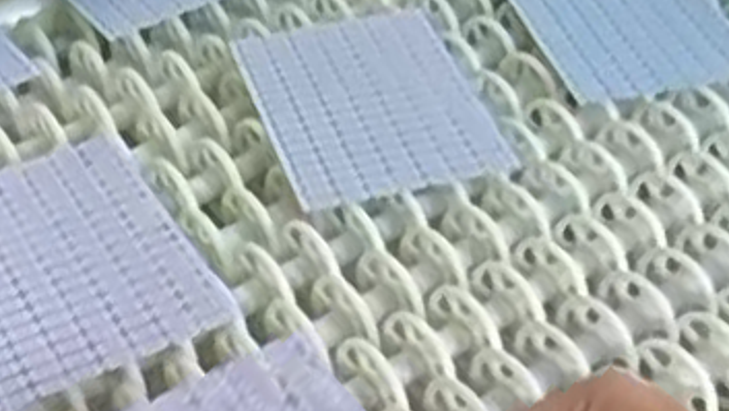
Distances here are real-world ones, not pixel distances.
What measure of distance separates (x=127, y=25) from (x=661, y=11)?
27.9 cm

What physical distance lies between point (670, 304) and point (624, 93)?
128 millimetres

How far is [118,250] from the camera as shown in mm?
523

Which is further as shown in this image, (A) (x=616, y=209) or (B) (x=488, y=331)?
(A) (x=616, y=209)

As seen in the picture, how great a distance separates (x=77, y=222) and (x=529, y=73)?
0.239m

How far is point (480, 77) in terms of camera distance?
2.072 feet

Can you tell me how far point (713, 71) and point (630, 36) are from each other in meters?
0.046

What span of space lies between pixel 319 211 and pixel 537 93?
0.141 metres

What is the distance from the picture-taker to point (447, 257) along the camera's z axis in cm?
53.5

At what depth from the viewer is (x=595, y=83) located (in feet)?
2.049

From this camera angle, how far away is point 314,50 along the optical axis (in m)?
0.633

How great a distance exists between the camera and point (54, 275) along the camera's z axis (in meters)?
0.511

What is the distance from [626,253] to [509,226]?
5.3cm

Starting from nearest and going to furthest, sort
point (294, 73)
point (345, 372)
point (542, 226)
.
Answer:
point (345, 372) → point (542, 226) → point (294, 73)

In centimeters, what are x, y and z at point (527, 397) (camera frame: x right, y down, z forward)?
(6.2, 7.3, 48.2)

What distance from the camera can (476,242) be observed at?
55.7 centimetres

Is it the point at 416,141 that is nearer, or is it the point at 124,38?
the point at 416,141

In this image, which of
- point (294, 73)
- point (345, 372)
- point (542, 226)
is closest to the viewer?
point (345, 372)

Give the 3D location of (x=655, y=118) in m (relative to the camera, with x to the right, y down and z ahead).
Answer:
(0.139, -0.041, 0.612)

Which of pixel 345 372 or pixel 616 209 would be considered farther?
pixel 616 209

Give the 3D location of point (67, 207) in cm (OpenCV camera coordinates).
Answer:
(-12.7, 0.1, 54.2)

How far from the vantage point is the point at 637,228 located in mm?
558

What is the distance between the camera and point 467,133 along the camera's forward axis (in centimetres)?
59.0
